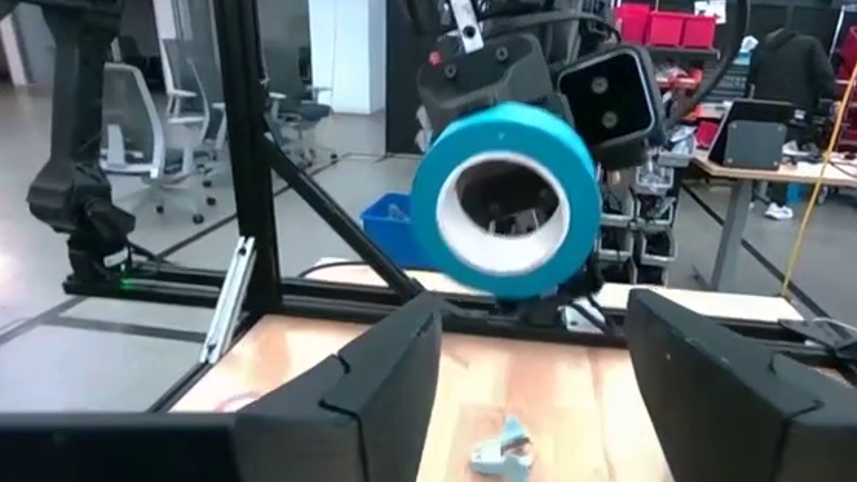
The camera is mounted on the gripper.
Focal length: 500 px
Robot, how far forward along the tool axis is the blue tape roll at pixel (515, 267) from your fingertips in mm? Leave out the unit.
59
